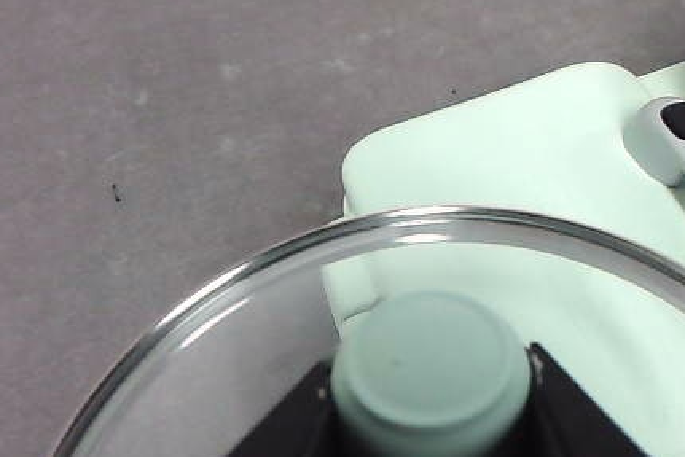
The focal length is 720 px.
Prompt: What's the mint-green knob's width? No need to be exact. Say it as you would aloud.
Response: one inch

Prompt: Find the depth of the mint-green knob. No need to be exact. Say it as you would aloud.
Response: four inches

